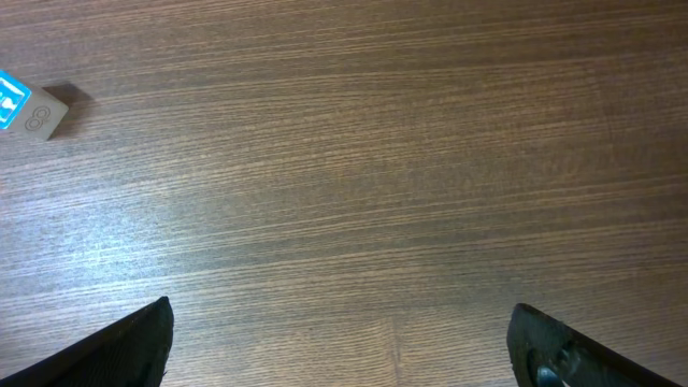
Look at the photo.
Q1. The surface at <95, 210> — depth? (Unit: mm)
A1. ~242 mm

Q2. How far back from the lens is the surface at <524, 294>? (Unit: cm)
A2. ~22.9 cm

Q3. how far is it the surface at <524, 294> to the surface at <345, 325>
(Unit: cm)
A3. ~12.0 cm

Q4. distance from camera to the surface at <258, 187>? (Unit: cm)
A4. ~24.1 cm

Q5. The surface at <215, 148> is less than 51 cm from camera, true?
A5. yes

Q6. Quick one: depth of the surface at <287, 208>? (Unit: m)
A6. ~0.239 m

